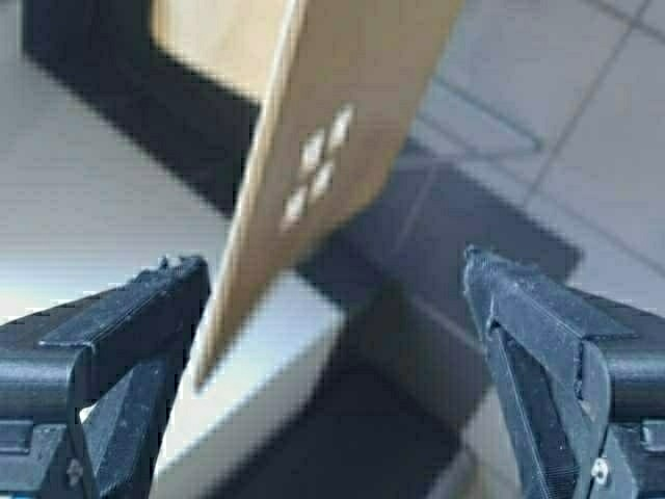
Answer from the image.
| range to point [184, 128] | 139.3 cm |
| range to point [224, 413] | 95.9 cm |
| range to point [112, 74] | 132.5 cm |
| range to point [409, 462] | 148.1 cm |
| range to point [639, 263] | 107.0 cm |
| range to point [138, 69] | 133.0 cm |
